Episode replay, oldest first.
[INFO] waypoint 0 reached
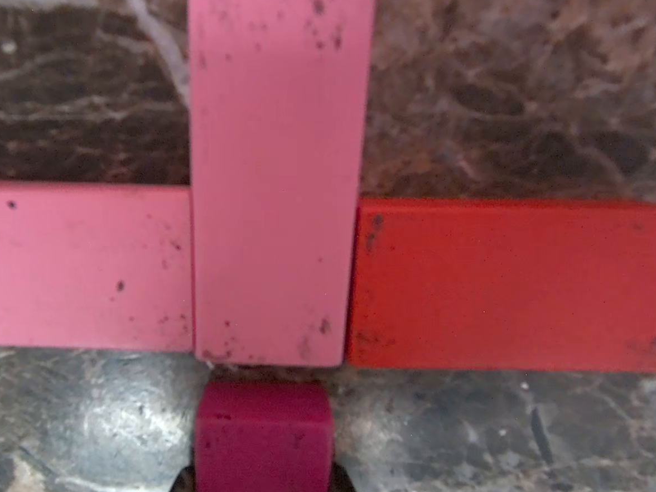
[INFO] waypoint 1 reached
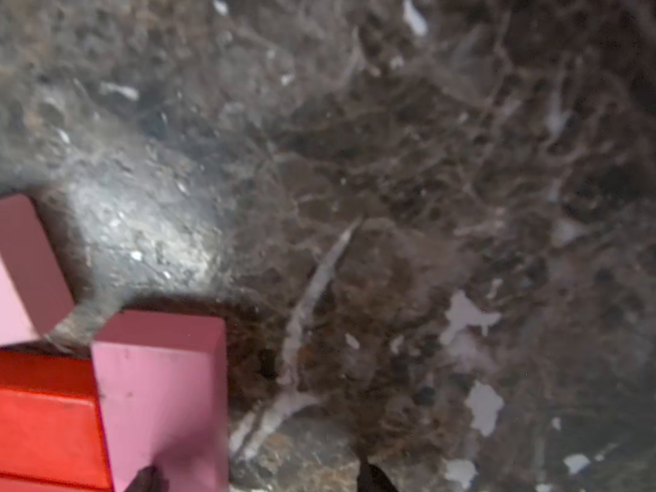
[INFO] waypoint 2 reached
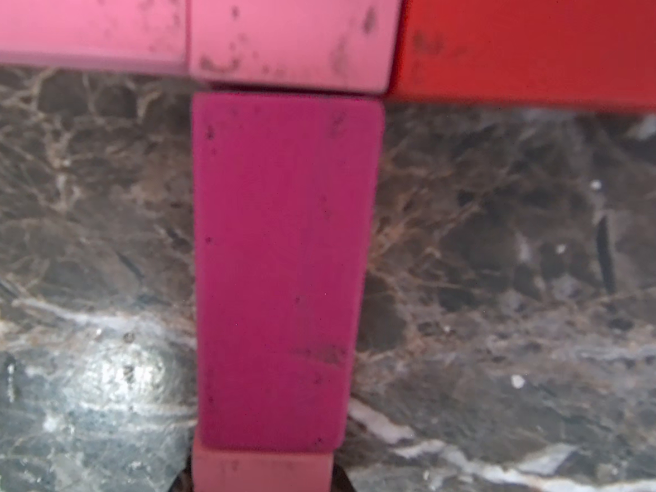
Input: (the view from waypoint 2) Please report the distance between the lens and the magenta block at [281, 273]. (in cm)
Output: Its depth is about 6.2 cm.
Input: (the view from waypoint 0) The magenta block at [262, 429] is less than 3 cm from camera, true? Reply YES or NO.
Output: NO
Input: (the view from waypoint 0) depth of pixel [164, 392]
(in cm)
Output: Roughly 8.5 cm.
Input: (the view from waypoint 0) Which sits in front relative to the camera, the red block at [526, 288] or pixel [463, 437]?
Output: The red block at [526, 288], by the look of it.
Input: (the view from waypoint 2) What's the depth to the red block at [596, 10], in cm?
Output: Around 6.0 cm.
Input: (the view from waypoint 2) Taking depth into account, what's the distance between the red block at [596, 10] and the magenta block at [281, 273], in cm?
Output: Best guess: 5.5 cm.
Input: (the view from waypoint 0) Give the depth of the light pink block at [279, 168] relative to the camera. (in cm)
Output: Around 6.4 cm.
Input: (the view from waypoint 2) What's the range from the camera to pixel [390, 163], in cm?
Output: The depth is 7.6 cm.
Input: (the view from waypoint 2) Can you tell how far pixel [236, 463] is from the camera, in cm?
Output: Looks like 7.2 cm.
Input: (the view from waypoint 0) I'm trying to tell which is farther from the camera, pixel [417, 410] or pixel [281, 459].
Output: Farther: pixel [417, 410]
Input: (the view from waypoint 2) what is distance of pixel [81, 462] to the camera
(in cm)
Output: 8.2 cm or so.
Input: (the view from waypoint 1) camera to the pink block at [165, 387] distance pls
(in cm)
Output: 7.9 cm, roughly.
